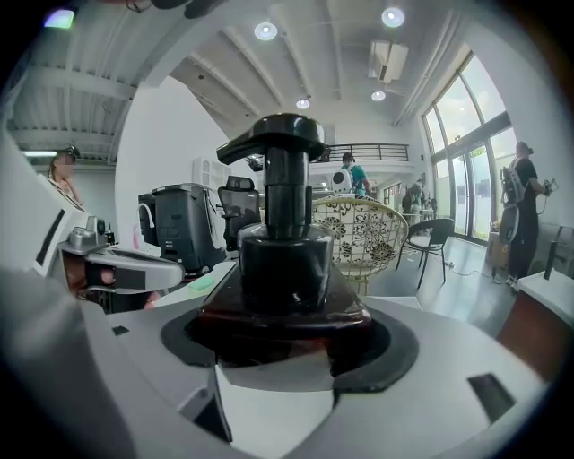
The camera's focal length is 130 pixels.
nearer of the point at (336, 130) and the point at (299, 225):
the point at (299, 225)
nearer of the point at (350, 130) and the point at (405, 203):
the point at (405, 203)
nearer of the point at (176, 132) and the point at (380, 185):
the point at (176, 132)
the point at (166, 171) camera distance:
1.7 m
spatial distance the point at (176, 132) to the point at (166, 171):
0.8 m
